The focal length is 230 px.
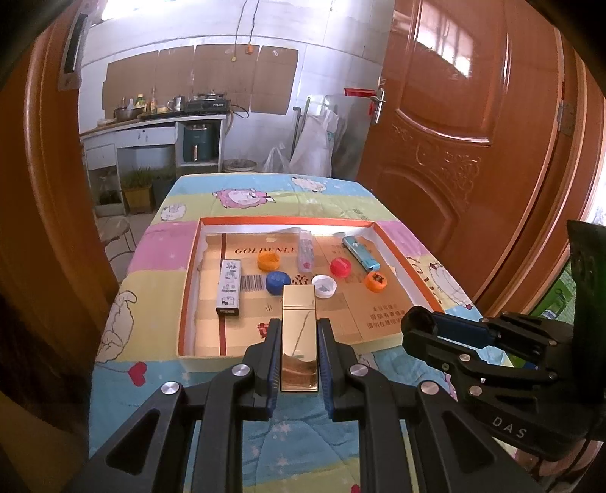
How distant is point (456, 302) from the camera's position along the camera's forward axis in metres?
0.32

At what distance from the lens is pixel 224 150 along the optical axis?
1.62 metres

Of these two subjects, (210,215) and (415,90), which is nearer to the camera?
(210,215)

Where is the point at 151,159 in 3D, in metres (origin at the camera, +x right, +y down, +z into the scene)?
(-1.221, -0.870, 1.471)

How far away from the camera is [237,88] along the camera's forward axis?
148.3 cm

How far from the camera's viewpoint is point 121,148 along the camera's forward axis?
1.17 metres

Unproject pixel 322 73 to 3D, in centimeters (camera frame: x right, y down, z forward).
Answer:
(18.8, -170.6, 154.2)

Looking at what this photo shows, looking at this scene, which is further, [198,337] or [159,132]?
[159,132]

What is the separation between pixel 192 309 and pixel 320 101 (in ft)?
7.07

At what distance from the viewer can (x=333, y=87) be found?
165.6 centimetres

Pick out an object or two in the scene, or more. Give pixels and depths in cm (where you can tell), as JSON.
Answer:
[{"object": "blue cap", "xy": [277, 283]}, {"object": "gold lighter", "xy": [299, 334], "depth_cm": 11.2}, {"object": "blue lighter", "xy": [360, 252], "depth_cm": 35.1}, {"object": "silver lighter", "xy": [228, 288], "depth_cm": 25.0}]

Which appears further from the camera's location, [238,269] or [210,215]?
[210,215]

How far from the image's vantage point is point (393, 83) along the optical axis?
2.361 feet

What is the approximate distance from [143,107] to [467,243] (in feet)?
6.71

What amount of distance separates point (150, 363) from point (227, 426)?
7.09 inches

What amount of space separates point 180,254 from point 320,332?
0.873ft

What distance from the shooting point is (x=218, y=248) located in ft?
1.05

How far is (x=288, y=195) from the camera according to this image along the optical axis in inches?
20.08
